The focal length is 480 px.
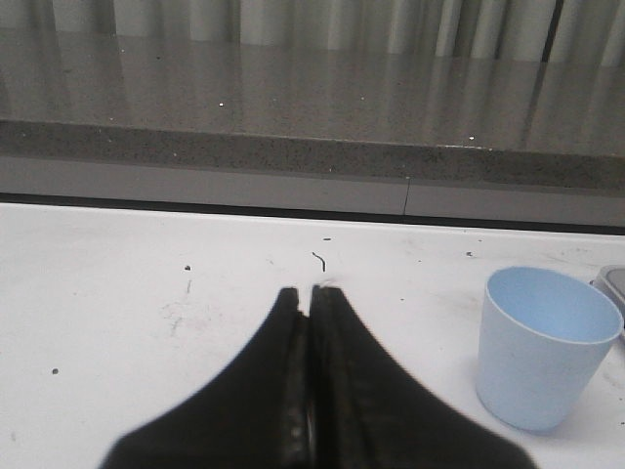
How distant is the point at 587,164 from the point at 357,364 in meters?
0.522

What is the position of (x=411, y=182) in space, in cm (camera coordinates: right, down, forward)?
(11.0, -3.4, 53.4)

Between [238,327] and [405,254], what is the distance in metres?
0.198

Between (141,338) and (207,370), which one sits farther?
(141,338)

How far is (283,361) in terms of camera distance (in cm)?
8.3

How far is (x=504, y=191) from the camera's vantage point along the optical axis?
53.8 cm

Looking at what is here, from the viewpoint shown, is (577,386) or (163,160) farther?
(163,160)

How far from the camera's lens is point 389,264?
0.475 meters

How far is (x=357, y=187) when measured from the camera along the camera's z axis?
538 millimetres

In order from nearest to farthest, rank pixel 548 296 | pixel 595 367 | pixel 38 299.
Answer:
pixel 595 367 < pixel 548 296 < pixel 38 299

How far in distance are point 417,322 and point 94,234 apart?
333 millimetres

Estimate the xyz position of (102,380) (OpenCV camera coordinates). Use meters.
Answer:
(-0.142, 0.112, 0.324)

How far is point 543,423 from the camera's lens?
0.991ft

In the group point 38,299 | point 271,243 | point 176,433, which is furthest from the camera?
point 271,243

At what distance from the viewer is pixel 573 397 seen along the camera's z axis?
289 millimetres

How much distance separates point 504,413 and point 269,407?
29.3 centimetres

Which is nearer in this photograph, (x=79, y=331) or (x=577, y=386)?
(x=577, y=386)

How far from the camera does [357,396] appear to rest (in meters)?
0.072

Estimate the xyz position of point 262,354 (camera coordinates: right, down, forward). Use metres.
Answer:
(-0.009, 0.025, 0.086)

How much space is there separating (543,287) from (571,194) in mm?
261

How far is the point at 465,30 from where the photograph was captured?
109.2 cm

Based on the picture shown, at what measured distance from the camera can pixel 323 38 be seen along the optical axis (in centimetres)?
109.3

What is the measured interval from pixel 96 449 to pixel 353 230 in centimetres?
32.8
